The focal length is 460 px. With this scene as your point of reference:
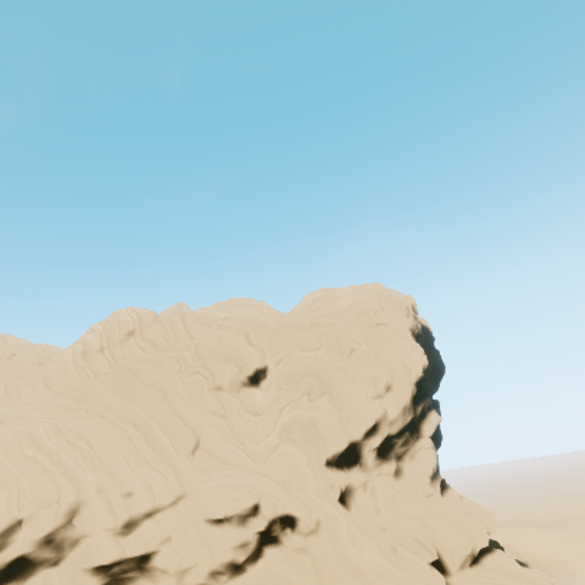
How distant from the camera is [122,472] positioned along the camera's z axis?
28716 mm

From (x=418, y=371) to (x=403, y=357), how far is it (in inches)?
57.8

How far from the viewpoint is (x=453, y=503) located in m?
32.6

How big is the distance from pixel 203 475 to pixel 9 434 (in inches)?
519

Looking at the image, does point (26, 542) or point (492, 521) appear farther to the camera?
point (492, 521)

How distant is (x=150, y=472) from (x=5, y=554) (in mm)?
8921

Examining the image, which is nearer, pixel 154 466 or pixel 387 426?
pixel 154 466

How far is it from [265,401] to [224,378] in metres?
3.76

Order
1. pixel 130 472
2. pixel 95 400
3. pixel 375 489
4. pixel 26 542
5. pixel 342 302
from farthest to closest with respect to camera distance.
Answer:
pixel 342 302, pixel 95 400, pixel 375 489, pixel 130 472, pixel 26 542

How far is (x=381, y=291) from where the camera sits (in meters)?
41.0

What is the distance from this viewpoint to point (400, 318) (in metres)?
39.1

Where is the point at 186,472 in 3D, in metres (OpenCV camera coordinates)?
(-7.35, 12.43, 30.76)

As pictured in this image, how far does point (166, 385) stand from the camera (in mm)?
36580

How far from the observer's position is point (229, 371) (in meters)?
37.5

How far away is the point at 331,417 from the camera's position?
32087mm

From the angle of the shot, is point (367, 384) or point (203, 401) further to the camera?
point (203, 401)

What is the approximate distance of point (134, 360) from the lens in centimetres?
3893

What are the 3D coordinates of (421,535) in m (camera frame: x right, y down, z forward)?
(7.73, 15.12, 29.50)

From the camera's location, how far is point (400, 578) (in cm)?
2694

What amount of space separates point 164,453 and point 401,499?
1628 cm

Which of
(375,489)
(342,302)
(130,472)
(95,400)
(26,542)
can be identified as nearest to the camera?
(26,542)

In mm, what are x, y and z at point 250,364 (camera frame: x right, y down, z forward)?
(-3636, 6237, 37931)

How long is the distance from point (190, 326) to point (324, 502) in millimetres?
20821
